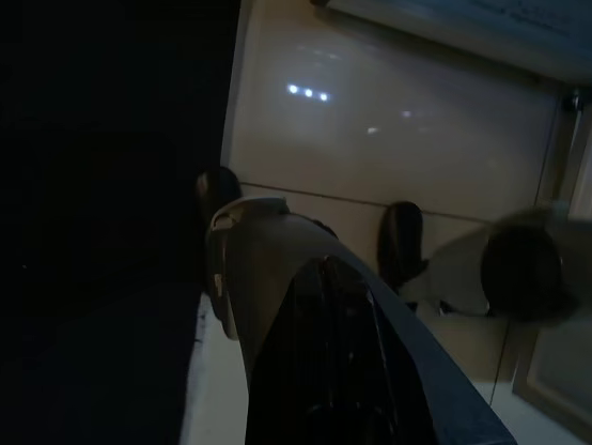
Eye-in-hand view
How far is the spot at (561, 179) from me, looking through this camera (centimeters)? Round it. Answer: 77 centimeters
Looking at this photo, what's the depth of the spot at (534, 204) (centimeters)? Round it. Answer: 78 centimeters
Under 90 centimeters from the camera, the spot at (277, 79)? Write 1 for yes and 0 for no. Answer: 1
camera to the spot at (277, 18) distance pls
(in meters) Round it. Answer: 0.61 meters
